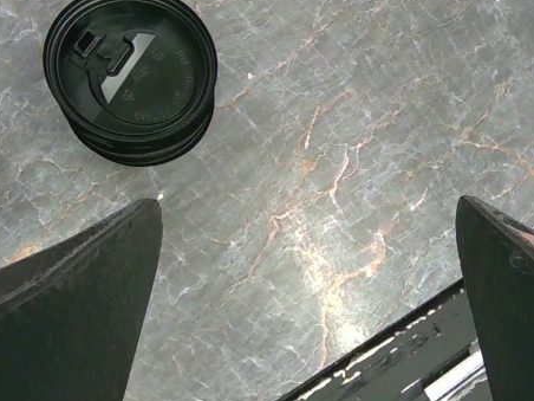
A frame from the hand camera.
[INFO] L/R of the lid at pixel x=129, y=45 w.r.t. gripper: left
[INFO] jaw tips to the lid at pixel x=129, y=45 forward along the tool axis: 15.2 centimetres
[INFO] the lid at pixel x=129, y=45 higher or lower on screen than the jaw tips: higher
